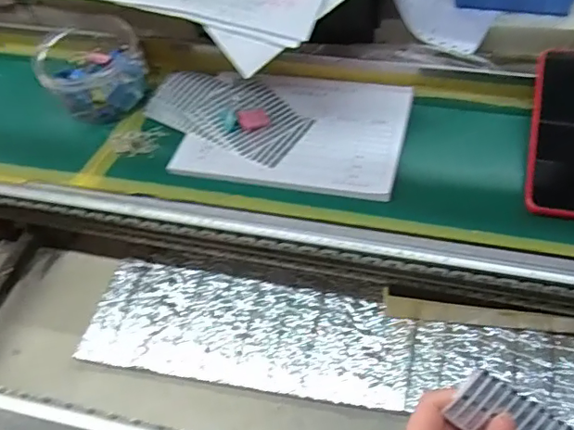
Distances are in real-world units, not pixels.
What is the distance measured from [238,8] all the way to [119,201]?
0.658ft

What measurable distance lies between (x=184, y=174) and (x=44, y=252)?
22.3 centimetres

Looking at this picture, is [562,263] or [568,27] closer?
[562,263]

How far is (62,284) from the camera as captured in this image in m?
0.612

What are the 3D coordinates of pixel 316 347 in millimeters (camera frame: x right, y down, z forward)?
(31, 127, 498)

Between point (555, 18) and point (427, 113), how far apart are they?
0.161 metres

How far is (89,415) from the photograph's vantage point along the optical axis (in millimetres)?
396

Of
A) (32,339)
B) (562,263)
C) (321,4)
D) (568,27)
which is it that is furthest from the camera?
(32,339)

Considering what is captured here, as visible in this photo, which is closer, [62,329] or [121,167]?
[121,167]

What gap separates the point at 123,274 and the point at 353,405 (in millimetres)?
285

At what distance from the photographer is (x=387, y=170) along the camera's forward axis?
1.512ft

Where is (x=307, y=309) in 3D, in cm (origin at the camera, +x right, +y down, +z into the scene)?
(2.3, 9.5, 52.2)

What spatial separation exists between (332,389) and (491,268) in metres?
0.183

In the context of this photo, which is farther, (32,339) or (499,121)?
(32,339)

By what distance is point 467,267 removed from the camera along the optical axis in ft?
1.346

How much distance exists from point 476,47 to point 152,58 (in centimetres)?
34.4

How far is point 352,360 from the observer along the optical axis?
0.482 meters

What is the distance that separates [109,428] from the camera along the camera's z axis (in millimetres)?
382

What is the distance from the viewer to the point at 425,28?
52.5cm

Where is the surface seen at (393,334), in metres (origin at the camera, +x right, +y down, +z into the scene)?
(0.104, 0.115, 0.490)

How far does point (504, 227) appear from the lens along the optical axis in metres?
0.453

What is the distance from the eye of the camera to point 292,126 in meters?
0.517

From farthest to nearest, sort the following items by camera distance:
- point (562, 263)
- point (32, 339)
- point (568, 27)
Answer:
point (32, 339)
point (568, 27)
point (562, 263)
